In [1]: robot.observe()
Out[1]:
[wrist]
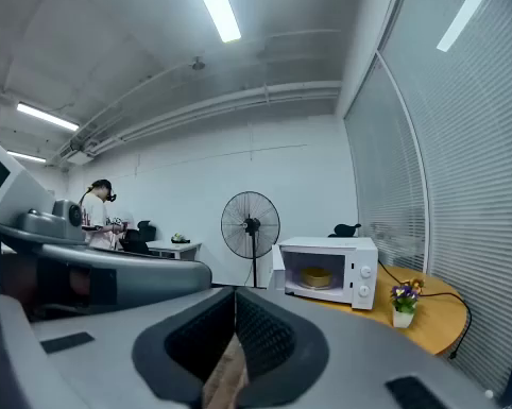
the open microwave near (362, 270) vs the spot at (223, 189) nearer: the open microwave near (362, 270)
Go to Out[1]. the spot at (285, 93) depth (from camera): 1.91 m
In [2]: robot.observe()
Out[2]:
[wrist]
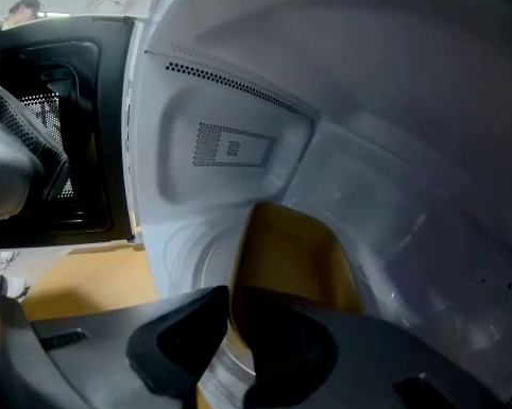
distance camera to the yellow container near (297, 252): 0.18 m
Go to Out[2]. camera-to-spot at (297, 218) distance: 0.18 m
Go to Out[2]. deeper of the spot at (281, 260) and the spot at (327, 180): the spot at (327, 180)
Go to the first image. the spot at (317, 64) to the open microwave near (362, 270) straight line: 2.72 m
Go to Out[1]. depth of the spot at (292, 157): 2.21 m
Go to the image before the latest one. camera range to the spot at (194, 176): 2.46 m
